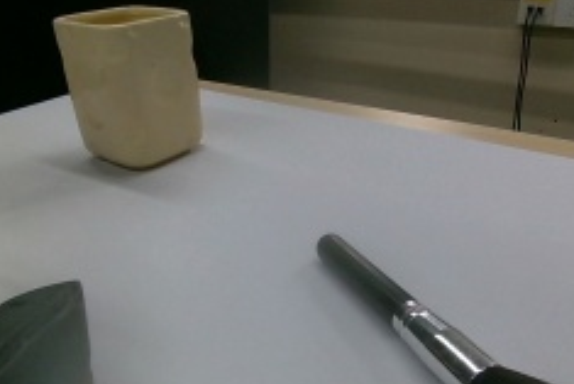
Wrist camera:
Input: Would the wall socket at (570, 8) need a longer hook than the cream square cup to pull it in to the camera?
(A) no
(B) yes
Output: (B)
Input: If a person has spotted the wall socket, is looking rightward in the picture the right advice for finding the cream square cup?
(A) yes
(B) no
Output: (B)
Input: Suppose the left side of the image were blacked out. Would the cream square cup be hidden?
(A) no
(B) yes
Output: (B)
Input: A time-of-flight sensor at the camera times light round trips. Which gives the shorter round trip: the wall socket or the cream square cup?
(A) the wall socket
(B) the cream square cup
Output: (B)
